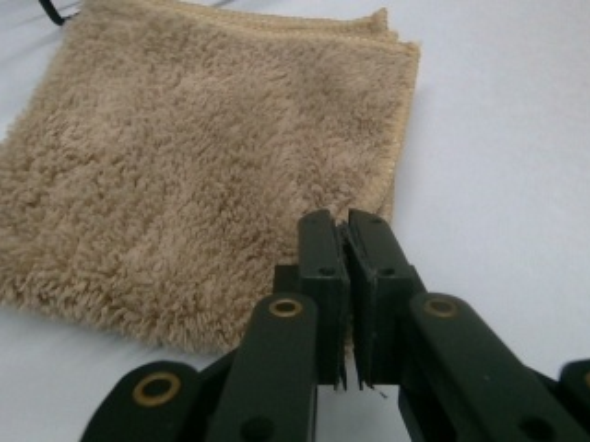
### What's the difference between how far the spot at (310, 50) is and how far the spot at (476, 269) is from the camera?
2.0cm

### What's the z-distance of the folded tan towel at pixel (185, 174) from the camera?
12.2cm

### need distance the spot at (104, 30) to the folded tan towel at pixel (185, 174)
7.8cm

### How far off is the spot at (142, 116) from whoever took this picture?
13.3cm

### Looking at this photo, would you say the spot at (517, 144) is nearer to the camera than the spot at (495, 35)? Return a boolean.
true

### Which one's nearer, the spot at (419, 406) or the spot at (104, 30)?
the spot at (419, 406)

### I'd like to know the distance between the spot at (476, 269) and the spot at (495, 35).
12.1cm

